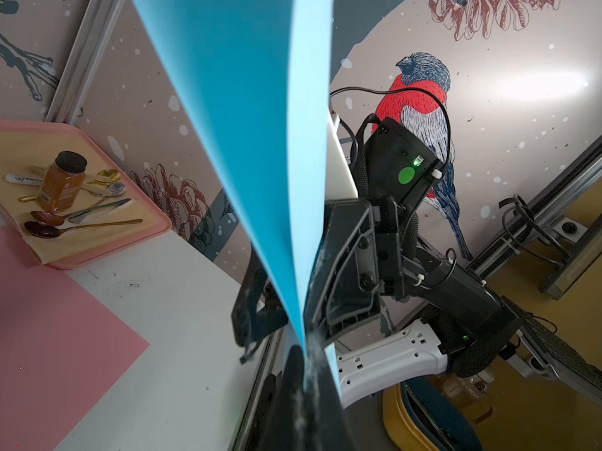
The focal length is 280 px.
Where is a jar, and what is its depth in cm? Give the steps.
Location: (63, 179)
Edge pixels: (48, 211), (76, 153)
Size in the image = sqrt((76 - 48)^2 + (211 - 153)^2) = 64 px
Actual size: about 11.3 cm
Distance = focal length * actual size / size in the image = 280 * 11.3 / 64 = 49.4 cm
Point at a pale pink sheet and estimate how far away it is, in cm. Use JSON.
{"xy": [20, 350], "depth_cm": 35.4}
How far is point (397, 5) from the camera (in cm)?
55.9
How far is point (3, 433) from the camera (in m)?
0.298
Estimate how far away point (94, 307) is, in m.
0.448
